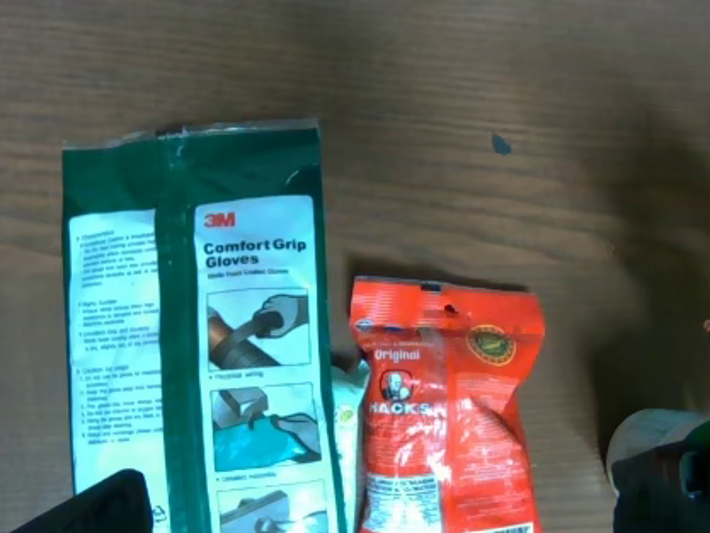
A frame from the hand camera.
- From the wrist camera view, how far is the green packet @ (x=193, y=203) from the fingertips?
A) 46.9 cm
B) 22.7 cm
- B
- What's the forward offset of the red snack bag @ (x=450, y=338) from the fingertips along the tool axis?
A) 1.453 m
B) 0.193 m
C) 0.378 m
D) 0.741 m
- B
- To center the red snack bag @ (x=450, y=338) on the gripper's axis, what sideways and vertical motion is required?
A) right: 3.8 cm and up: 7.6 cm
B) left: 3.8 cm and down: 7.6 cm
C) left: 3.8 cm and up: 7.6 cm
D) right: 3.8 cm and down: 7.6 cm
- D
